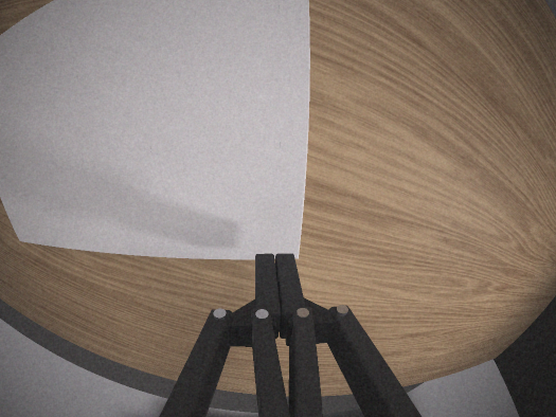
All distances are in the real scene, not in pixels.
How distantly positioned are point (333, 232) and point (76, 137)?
17.0 cm

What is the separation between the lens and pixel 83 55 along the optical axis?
7.5 centimetres

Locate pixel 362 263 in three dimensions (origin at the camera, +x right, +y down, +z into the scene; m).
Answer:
(0.068, 0.043, 0.185)

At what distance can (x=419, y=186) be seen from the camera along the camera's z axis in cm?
15.4

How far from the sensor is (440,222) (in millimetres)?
172

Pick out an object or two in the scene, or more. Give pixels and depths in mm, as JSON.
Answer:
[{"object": "box", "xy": [158, 109], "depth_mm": 96}]

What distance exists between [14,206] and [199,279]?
16.9 centimetres

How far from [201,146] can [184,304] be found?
0.155m

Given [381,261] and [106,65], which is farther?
[381,261]

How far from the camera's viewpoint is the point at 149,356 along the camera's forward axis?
259 millimetres

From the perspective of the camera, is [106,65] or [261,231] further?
[261,231]

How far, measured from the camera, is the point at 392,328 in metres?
0.246

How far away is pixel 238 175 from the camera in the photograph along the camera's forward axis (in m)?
0.115

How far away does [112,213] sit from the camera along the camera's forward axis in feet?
0.394

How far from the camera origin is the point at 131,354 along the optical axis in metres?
0.259

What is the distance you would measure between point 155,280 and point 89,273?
0.243 feet

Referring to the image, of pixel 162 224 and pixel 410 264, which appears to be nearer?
pixel 162 224

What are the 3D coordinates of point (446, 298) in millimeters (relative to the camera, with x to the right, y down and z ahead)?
(201, 107, 232)
